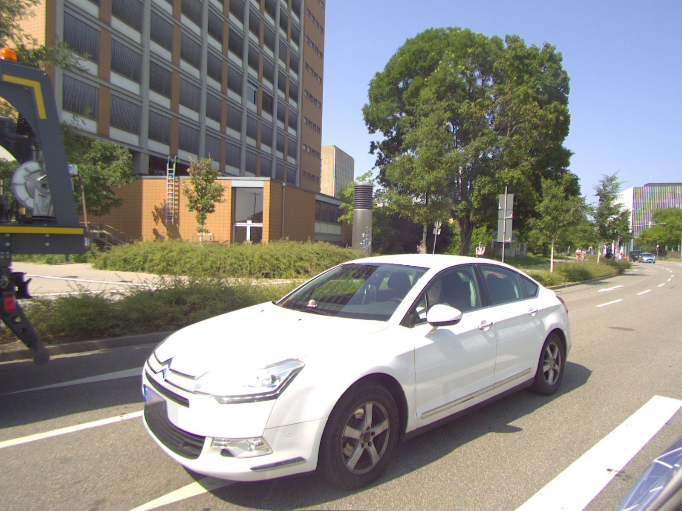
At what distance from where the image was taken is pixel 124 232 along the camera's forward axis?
88.2ft

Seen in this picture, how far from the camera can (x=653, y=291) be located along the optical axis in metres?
17.1

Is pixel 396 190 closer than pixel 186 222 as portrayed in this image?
Yes

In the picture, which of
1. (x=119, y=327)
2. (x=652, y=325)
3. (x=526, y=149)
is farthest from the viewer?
(x=526, y=149)

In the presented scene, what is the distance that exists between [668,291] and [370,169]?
48.1ft

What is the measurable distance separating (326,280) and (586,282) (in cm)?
2117

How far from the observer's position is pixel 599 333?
795 centimetres

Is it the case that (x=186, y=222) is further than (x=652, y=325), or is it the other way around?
(x=186, y=222)

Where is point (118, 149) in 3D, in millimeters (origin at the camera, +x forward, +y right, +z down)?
(22369, -12038, -5489)

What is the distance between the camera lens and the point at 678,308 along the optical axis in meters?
12.1

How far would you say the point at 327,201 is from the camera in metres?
33.1

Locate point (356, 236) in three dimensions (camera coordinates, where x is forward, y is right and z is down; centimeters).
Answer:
(2004, 73, -85)

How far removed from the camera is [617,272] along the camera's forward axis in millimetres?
29645

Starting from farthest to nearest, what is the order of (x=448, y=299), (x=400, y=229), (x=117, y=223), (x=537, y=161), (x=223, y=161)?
(x=400, y=229), (x=223, y=161), (x=537, y=161), (x=117, y=223), (x=448, y=299)

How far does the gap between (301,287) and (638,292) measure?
1736 cm

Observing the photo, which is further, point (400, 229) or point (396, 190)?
point (400, 229)

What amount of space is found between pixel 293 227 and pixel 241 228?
11.0 feet

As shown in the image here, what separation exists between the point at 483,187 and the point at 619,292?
47.4 ft

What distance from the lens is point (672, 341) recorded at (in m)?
7.43

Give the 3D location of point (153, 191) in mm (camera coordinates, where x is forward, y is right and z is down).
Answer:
(26456, -11956, -3910)

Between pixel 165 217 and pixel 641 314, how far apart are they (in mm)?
24485

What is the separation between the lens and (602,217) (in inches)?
1163

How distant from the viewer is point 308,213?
29592 mm
